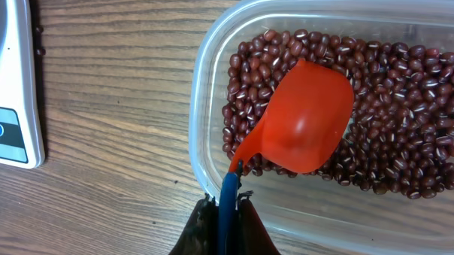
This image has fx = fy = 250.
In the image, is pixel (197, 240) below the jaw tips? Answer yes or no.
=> Yes.
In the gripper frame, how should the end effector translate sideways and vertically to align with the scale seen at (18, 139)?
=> Left: 0.203m / down: 0.038m.
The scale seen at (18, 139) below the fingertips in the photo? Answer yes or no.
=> No.
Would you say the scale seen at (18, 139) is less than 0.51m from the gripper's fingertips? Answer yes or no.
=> Yes.
